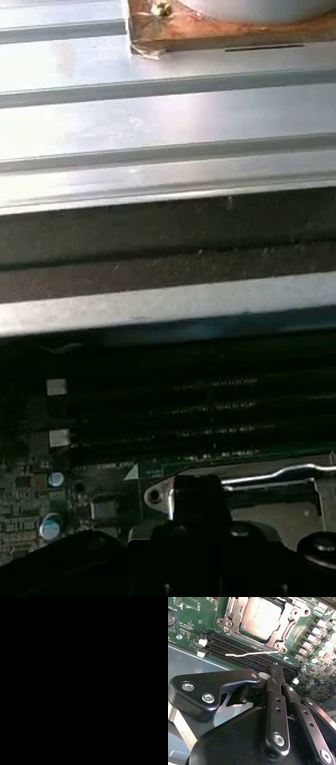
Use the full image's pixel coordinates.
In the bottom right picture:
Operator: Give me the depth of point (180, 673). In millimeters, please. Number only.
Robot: 188
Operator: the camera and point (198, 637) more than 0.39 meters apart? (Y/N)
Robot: N
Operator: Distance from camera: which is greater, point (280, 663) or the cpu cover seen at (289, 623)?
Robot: point (280, 663)
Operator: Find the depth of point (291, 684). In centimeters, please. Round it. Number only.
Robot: 21
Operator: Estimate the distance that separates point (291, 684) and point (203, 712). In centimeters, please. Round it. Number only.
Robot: 16
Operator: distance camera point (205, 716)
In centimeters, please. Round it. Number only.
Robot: 7
